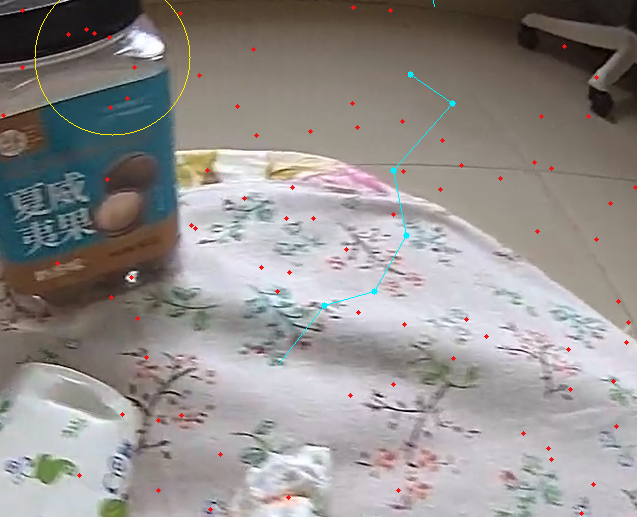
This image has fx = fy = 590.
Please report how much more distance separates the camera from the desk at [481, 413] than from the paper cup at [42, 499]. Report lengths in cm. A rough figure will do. Around 11cm.
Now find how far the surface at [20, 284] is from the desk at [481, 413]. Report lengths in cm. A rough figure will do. Around 23cm.
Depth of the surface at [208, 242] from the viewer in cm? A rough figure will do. Around 33cm.
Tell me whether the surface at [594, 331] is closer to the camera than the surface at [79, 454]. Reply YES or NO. NO.
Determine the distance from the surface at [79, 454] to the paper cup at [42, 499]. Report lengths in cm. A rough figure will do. Around 2cm.
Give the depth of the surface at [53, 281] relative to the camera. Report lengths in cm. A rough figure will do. Around 26cm.
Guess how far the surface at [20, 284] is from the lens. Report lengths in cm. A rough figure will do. Around 26cm.
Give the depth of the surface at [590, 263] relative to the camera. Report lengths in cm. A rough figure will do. Around 82cm.
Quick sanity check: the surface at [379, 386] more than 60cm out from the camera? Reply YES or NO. NO.
